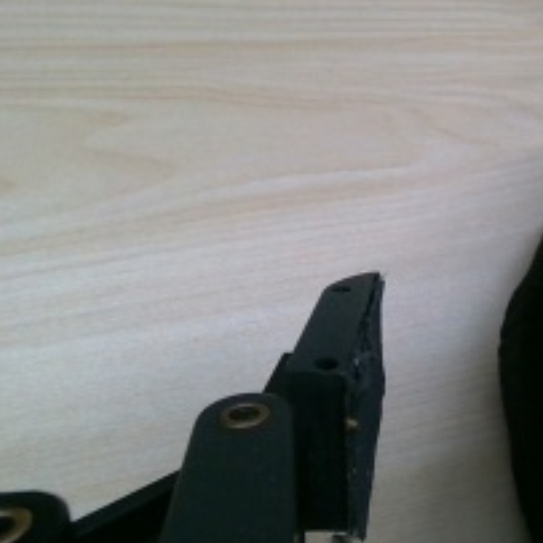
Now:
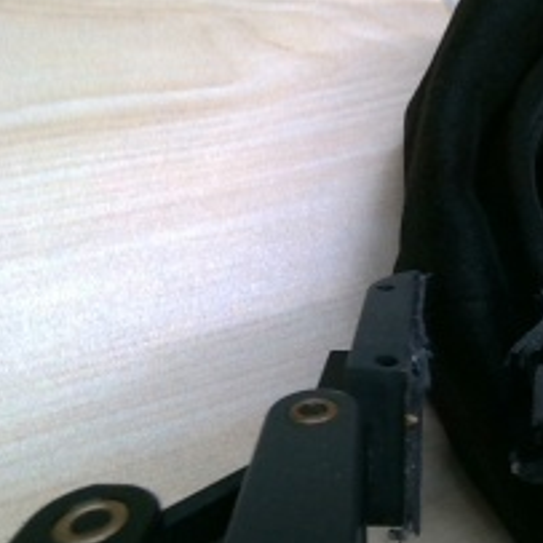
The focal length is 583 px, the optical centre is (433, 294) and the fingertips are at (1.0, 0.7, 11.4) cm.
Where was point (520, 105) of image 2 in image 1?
out of view
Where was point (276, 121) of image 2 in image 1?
[449, 198]
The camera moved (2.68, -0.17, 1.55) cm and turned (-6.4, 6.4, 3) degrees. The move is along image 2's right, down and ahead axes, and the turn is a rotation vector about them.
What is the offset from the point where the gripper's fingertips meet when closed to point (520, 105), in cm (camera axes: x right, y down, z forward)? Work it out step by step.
In image 1: out of view, so can't triangulate
Estimated depth: about 14.3 cm
Right of the camera = (x - centre x) * depth / focal length = (520 - 433) * 14.3 / 583 = 2.1 cm
Down from the camera = (y - centre y) * depth / focal length = (105 - 294) * 14.3 / 583 = -4.6 cm
Offset = (right, down, depth) - fingertips = (2.1, -4.6, 14.3) - (1.0, 0.7, 11.4) = (1.1, -5.3, 2.9) cm
Would the fingertips close on that exact spot? no
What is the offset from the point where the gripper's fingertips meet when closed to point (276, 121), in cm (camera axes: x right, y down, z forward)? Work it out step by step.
In image 1: (449, 198)
Lens distortion: small
Without the rotation = (449, 198) rotated by (6.4, -6.4, -3) degrees = (376, 130)
Shift in x = 376 - 276 = 100 px
Pixels from centre = 376 - 433 = -57 px
Depth = (focal length * move right - pixels from centre * move ahead) / shift = (583 * 2.68 - (-57) * 1.55) / 100 = (1562.44 - (-88.35)) / 100 = 1650.79 / 100 = 16.5 cm
Right of the camera = (x - centre x) * depth / focal length = (276 - 433) * 16.5 / 583 = -4.4 cm
Down from the camera = (y - centre y) * depth / focal length = (121 - 294) * 16.5 / 583 = -4.9 cm
Offset = (right, down, depth) - fingertips = (-4.4, -4.9, 16.5) - (1.0, 0.7, 11.4) = (-5.4, -5.6, 5.1) cm
Would the fingertips close on that exact spot? no
